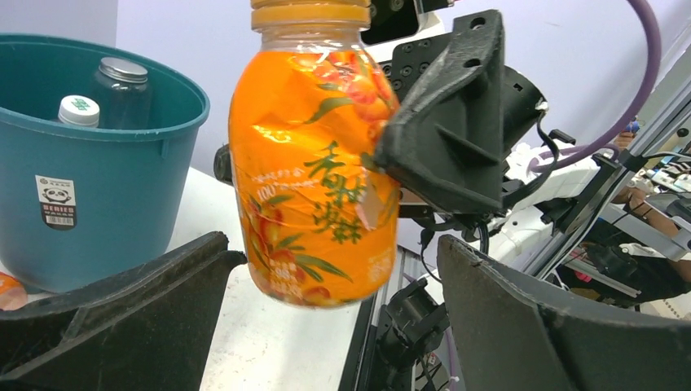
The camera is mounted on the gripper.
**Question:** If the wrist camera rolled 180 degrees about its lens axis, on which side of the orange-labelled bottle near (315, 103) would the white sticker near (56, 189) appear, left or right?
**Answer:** right

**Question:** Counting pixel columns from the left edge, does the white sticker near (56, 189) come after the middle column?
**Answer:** no

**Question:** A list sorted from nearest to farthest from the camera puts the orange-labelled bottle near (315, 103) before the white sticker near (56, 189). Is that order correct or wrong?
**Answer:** correct

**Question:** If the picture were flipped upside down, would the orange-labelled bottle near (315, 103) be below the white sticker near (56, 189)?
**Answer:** yes

